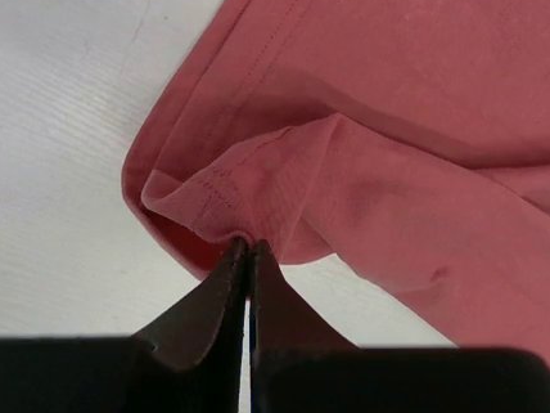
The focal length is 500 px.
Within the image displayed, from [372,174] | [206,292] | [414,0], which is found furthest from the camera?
[372,174]

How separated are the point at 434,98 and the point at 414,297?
0.337ft

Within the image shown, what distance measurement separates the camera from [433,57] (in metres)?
0.214

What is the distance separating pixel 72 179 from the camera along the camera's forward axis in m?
0.224

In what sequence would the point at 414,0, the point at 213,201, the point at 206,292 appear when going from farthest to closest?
the point at 414,0 > the point at 213,201 > the point at 206,292

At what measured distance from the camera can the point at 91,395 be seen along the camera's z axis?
0.105 ft

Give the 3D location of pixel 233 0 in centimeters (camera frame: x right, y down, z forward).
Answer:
(-1.7, -8.2, 19.8)

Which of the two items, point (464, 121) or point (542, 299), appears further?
point (542, 299)

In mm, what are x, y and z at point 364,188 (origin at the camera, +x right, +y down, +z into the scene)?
(41, -8, 228)

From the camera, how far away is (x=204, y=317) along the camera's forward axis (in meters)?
0.092

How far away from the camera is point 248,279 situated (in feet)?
0.413

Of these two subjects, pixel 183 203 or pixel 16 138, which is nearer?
pixel 183 203

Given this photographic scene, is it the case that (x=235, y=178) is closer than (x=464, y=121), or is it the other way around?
(x=235, y=178)

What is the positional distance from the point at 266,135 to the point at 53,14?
0.321 feet

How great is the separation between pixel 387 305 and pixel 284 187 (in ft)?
0.352

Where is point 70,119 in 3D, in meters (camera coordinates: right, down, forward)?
(-0.088, -0.037, 0.213)

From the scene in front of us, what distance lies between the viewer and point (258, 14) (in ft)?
0.657

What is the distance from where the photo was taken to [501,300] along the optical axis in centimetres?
26.5

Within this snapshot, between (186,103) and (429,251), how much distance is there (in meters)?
0.135

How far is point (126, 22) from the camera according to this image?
0.199m

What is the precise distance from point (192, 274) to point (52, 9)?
0.407 feet

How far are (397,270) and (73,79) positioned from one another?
17.2cm

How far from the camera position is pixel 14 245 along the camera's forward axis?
0.769 ft
